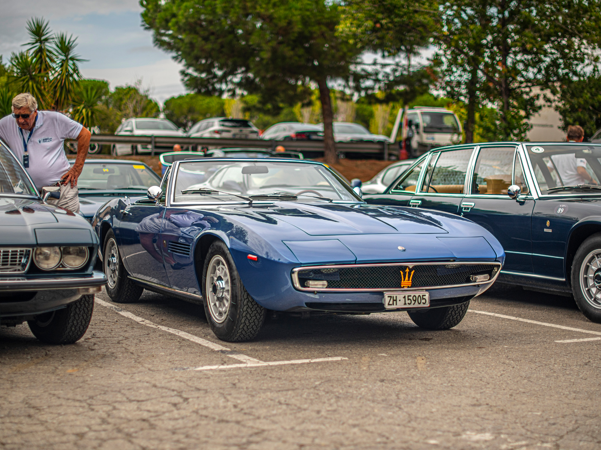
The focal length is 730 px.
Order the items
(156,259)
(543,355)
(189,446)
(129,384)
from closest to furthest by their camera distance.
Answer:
1. (189,446)
2. (129,384)
3. (543,355)
4. (156,259)

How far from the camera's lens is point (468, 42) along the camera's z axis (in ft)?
51.7

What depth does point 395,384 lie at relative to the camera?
407 centimetres

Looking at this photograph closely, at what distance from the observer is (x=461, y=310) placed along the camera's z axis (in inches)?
224

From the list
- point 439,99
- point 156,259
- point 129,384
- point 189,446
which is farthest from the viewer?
point 439,99

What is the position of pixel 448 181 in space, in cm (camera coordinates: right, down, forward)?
(170, -49, 834)

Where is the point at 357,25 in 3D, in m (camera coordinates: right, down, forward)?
(1.42, -4.94, 17.97)

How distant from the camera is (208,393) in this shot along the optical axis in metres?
3.86

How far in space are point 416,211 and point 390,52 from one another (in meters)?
14.8

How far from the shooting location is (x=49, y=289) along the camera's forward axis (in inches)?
173

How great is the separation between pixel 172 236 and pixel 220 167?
1.01m

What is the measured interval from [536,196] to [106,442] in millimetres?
5183

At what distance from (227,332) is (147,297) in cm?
293

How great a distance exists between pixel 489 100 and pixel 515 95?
716 mm

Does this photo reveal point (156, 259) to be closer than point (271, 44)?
Yes

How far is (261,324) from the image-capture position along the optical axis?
5.01 meters

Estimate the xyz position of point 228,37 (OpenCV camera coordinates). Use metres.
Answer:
(-2.38, -6.18, 23.97)

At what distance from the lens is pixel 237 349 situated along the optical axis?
4.91 m

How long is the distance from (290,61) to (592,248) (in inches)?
720

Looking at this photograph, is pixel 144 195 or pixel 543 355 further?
pixel 144 195

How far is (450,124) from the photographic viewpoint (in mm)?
27767

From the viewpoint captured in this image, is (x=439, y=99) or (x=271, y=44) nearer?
(x=439, y=99)

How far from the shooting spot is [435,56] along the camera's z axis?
16938 millimetres
